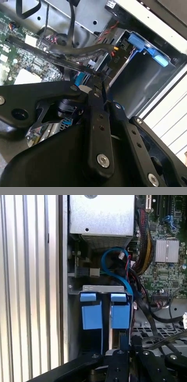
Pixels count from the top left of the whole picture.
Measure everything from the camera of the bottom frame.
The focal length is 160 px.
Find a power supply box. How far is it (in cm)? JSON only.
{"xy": [101, 215], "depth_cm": 15.2}
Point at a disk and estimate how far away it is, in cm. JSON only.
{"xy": [119, 316], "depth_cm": 17.4}
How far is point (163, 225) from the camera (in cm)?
29.6
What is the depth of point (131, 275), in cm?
23.3
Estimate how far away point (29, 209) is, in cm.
30.0
